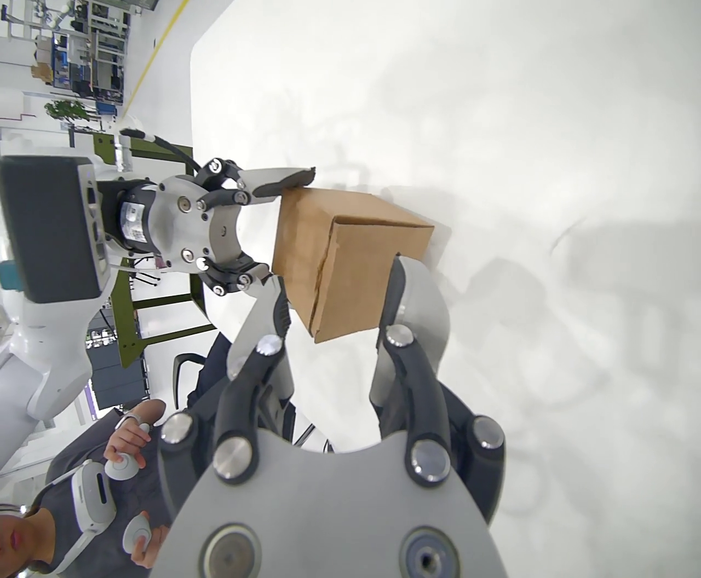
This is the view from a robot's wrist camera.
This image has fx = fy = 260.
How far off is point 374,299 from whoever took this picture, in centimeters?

about 18.8 cm

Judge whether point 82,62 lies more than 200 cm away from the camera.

yes

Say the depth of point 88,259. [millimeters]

about 118 mm

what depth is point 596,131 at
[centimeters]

about 12.8 cm

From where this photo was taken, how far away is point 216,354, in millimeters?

about 750 mm

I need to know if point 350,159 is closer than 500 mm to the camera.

yes

